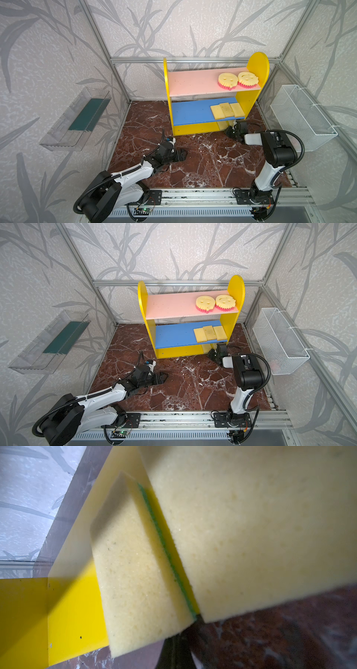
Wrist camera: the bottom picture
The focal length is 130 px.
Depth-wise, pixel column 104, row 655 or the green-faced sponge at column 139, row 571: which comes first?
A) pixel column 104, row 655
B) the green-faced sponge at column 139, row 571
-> B) the green-faced sponge at column 139, row 571
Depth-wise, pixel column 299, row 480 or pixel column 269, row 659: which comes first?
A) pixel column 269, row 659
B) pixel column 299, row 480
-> B) pixel column 299, row 480
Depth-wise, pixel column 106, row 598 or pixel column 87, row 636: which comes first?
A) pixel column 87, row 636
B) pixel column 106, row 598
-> B) pixel column 106, row 598
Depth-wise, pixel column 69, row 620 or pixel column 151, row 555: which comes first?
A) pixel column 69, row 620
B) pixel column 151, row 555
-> B) pixel column 151, row 555
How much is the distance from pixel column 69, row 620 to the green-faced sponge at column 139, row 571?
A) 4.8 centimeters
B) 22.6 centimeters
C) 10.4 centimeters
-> B) 22.6 centimeters
